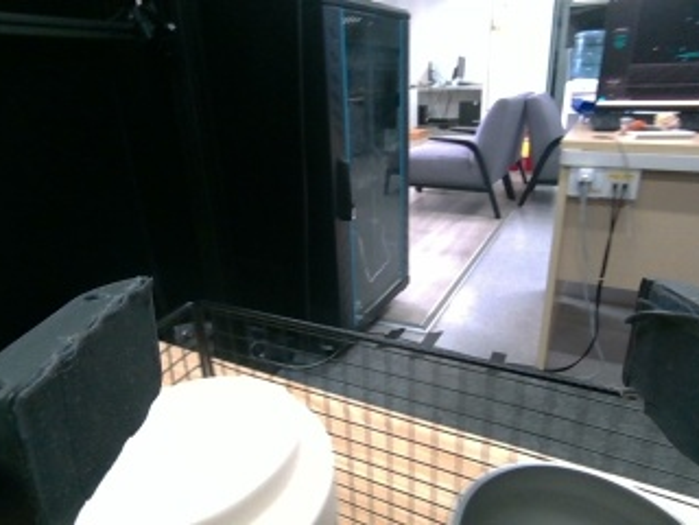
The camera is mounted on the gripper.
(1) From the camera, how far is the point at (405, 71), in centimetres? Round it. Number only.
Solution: 177
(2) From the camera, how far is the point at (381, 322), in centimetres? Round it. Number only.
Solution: 188
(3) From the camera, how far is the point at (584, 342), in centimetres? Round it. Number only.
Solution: 168
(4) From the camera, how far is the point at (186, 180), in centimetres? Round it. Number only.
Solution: 140
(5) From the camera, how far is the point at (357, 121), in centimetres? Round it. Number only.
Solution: 151
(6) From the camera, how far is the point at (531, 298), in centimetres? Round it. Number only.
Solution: 203
